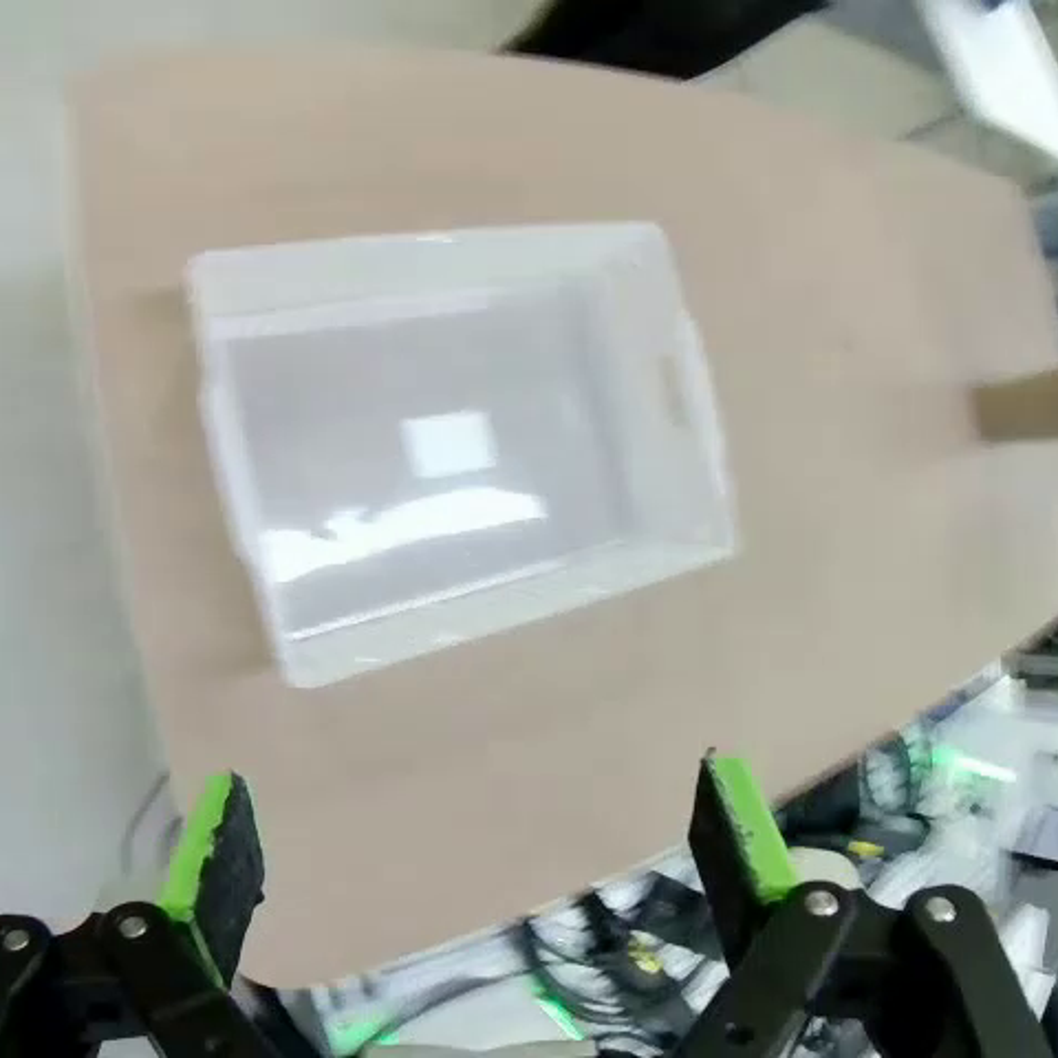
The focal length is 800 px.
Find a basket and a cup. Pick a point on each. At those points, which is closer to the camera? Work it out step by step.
Basket: pixel (474, 583), depth ≈ 48.2 cm
Cup: pixel (1048, 406), depth ≈ 65.3 cm
Comparison: 48.2 < 65.3
Closer: basket
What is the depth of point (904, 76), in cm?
212.5
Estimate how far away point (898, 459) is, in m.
0.652
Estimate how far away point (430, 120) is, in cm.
48.1
